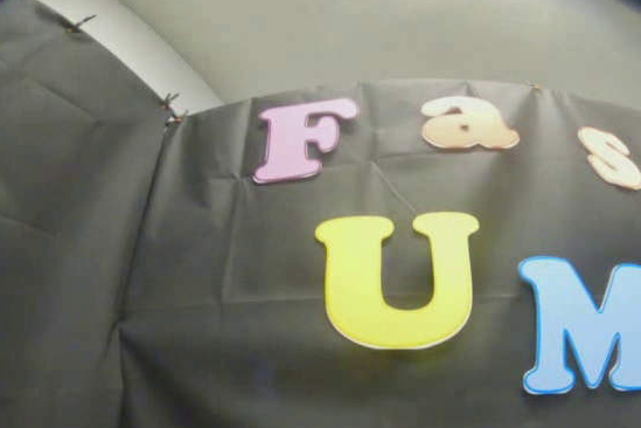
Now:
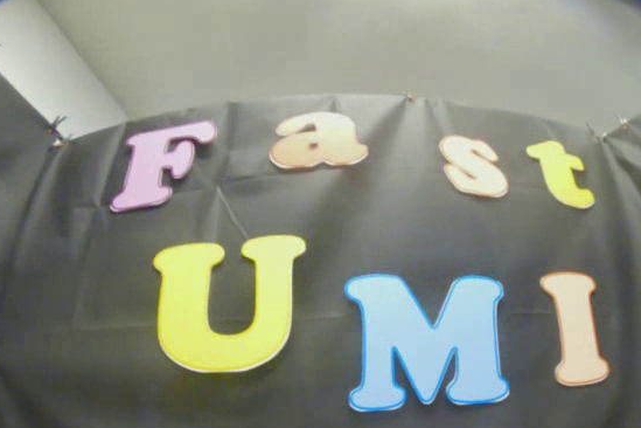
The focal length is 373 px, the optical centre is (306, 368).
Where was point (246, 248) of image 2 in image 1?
[418, 223]
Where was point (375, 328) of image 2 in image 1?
[548, 309]
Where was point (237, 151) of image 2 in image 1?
[383, 129]
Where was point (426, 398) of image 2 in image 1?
[592, 382]
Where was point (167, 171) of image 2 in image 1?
[313, 145]
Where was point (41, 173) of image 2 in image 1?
[163, 146]
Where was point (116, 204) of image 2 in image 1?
[259, 175]
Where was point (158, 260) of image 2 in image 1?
[320, 231]
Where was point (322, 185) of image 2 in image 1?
[481, 166]
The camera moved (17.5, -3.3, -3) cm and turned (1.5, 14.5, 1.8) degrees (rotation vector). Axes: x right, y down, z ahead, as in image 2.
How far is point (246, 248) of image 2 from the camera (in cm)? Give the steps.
Match in image 1: (418, 223)
Lens distortion: too large to triangulate
Estimated depth ≈ 82.9 cm
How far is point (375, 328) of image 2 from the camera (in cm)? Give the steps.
Match in image 1: (548, 309)
Lens distortion: too large to triangulate
Estimated depth ≈ 80.5 cm
